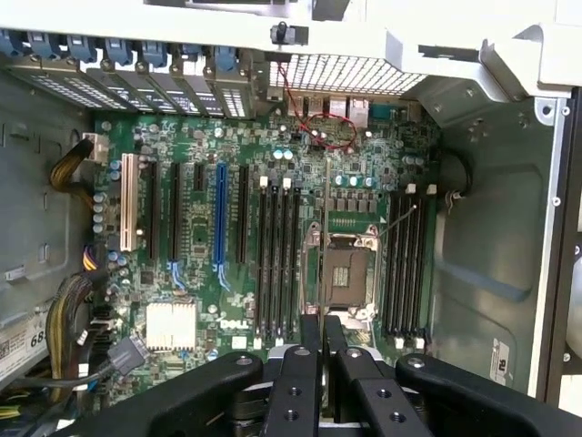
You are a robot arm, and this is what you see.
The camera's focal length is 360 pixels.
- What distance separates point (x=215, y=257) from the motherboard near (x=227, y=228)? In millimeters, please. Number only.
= 29
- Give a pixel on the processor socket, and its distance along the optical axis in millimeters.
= (x=346, y=269), 348mm
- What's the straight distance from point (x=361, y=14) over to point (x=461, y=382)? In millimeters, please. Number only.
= 357
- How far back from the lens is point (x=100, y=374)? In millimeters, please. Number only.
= 251
